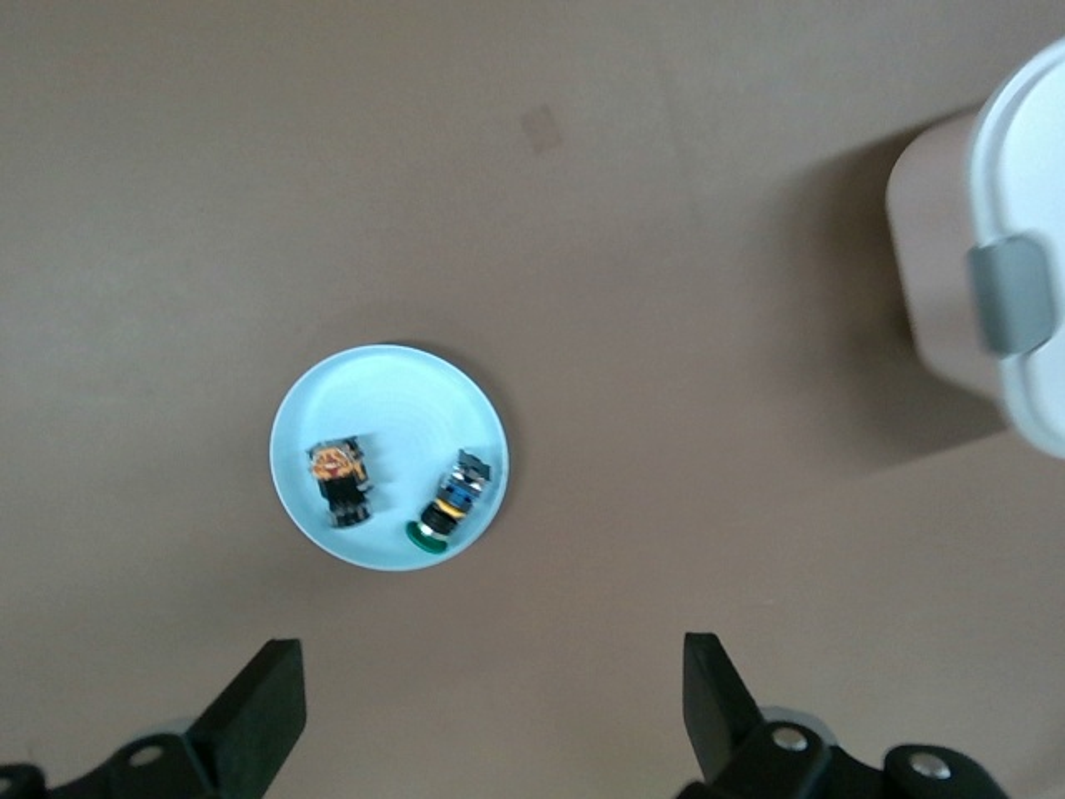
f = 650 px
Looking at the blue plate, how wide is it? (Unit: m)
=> around 0.185 metres
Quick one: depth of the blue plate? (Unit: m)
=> around 0.513 metres
